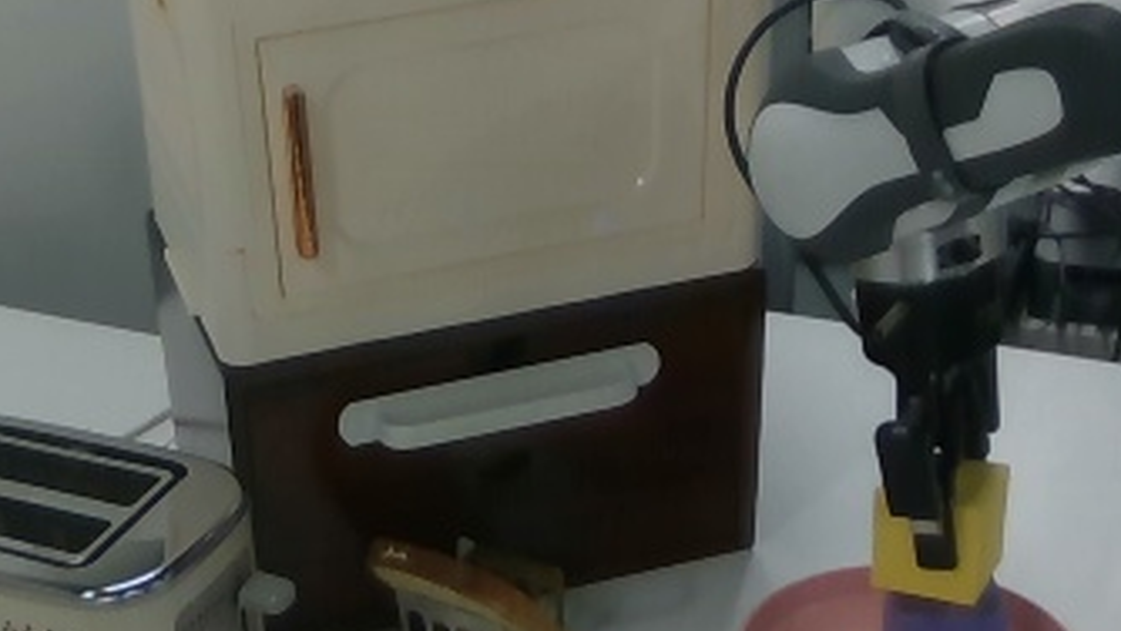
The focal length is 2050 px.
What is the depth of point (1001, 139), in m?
0.84
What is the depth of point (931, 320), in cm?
109.9
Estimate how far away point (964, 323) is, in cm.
110.0
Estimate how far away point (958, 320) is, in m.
1.10
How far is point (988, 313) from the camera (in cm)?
110.4
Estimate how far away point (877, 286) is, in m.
1.12
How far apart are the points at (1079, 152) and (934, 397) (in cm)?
31.5
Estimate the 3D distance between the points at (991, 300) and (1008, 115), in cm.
28.8
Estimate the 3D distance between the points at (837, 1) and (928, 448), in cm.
24.3
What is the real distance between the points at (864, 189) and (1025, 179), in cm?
9.9
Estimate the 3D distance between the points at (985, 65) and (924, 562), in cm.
39.3
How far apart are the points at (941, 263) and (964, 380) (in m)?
0.10
